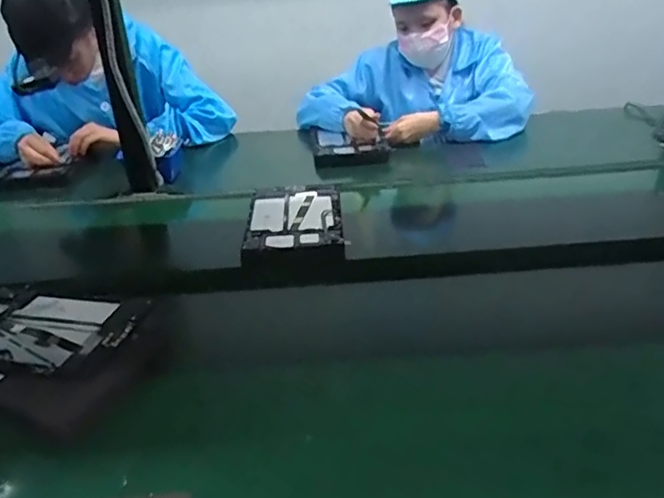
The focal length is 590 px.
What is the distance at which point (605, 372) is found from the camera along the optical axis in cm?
62.8

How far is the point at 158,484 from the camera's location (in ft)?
1.580

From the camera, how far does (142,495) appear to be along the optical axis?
47.3cm

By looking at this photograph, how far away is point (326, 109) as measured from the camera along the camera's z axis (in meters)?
1.334

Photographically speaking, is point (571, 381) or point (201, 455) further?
point (571, 381)

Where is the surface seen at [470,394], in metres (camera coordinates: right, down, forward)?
(0.145, 0.153, 0.618)

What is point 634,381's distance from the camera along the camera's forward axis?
613 millimetres

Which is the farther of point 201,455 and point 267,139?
point 267,139

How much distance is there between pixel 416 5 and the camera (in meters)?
1.375

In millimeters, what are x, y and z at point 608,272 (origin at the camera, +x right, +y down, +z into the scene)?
(375, 32, 804)

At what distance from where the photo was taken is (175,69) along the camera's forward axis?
135.4 centimetres

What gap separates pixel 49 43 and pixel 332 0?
769 mm

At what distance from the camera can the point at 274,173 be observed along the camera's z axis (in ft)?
4.914

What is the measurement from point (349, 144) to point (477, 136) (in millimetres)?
282

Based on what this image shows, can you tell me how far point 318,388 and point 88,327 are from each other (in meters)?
0.288

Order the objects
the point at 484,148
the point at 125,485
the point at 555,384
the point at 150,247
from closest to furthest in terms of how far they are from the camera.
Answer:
the point at 125,485 → the point at 555,384 → the point at 150,247 → the point at 484,148

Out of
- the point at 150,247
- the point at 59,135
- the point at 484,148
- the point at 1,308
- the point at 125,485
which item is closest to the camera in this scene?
the point at 125,485

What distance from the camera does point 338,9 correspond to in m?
1.633

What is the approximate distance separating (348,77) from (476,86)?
1.020 ft

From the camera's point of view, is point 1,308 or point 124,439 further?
point 1,308

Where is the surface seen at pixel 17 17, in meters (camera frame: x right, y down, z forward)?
(-0.619, -0.454, 1.135)

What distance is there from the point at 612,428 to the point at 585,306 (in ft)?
0.588

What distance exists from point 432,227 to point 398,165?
1.810ft
